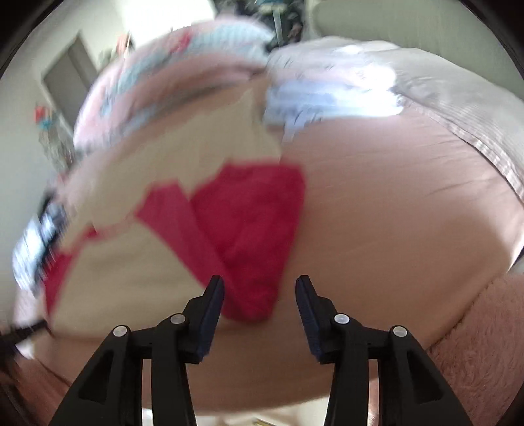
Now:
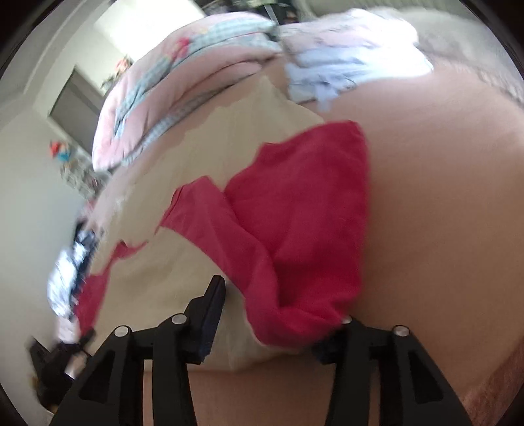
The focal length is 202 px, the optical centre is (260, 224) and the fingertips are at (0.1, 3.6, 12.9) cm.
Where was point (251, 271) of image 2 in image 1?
[208, 268]
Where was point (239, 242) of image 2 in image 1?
[199, 244]
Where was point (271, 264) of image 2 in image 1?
[223, 266]
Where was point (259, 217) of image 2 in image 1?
[215, 226]
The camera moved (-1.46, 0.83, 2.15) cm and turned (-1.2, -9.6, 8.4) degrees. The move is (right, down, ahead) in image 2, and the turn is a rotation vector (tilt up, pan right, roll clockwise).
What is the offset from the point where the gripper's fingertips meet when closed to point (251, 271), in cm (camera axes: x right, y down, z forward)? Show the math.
Match in image 1: (208, 268)
Lens distortion: too large to triangulate
Depth by eye ≈ 11.7 cm
Right of the camera = (x − centre x) × depth / focal length = (251 − 260) × 11.7 / 202 = -0.5 cm
Down from the camera = (y − centre y) × depth / focal length = (271 − 224) × 11.7 / 202 = 2.7 cm
From the fingertips = (right, down, depth) − fingertips = (-0.5, 2.7, 11.7) − (0.1, 3.6, 12.9) = (-0.6, -0.9, -1.2) cm
Would the fingertips close on that exact spot? maybe
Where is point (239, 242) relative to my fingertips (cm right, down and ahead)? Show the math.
Match in image 1: (199, 244)
Lens distortion: too large to triangulate
Depth by eye ≈ 13.2 cm
Right of the camera = (x − centre x) × depth / focal length = (239 − 260) × 13.2 / 202 = -1.4 cm
Down from the camera = (y − centre y) × depth / focal length = (242 − 224) × 13.2 / 202 = 1.2 cm
From the fingertips = (right, down, depth) − fingertips = (-1.4, 1.2, 13.2) − (0.1, 3.6, 12.9) = (-1.5, -2.4, 0.3) cm
Would the fingertips close on that exact spot? no
